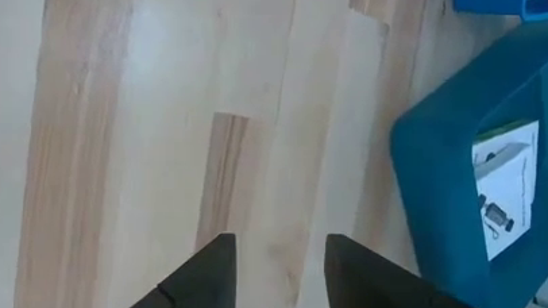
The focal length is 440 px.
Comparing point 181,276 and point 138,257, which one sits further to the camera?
point 138,257

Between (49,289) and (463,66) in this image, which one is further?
(463,66)

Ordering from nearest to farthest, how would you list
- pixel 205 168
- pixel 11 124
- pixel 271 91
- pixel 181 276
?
pixel 181 276, pixel 11 124, pixel 205 168, pixel 271 91

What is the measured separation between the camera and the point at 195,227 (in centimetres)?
24.0

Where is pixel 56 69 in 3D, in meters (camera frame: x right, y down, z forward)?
(-0.096, -0.037, 0.186)

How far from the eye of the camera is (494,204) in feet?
1.233

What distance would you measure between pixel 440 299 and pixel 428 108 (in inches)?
10.97

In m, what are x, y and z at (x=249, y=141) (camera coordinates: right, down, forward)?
(-0.015, -0.007, 0.256)

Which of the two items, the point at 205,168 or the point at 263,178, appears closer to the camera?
the point at 205,168

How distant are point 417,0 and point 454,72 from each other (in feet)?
0.248

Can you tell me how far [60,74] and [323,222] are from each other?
192 millimetres

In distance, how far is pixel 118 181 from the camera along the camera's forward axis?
0.688ft

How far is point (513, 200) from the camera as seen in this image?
1.299ft

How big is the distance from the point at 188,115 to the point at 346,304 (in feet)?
0.525

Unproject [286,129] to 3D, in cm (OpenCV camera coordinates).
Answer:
(0.7, -1.5, 27.2)

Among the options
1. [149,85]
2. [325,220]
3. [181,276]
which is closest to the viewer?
[181,276]

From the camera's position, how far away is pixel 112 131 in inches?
8.06

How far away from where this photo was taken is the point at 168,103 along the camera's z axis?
0.221 metres

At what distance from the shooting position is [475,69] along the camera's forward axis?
0.366 metres

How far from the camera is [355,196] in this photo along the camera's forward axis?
1.054 ft

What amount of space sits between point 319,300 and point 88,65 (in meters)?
0.221

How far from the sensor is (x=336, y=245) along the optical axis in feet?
0.333
